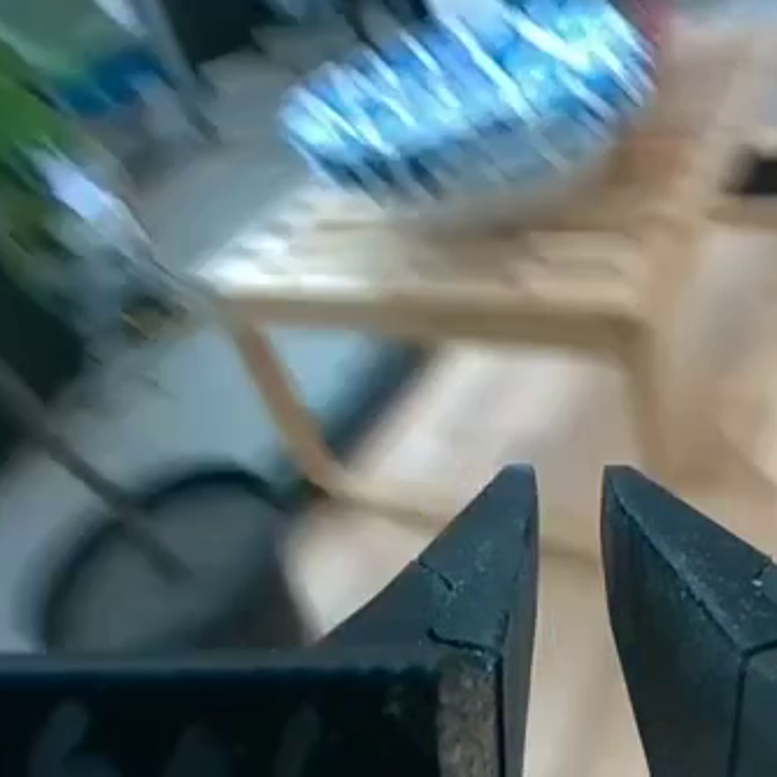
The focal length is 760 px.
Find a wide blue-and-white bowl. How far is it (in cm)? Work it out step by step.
Position in the image: (454, 124)
Opposite edges: (320, 172), (649, 63)
Span in the image = √((649 - 320)² + (172 - 63)²) = 347 px
Actual span ≈ 16.0 cm
Depth = focal length · actual span / span in the image = 760 · 16.0 / 347 = 35.0 cm
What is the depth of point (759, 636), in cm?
6.0
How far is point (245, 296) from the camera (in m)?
0.396
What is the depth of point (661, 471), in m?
0.341
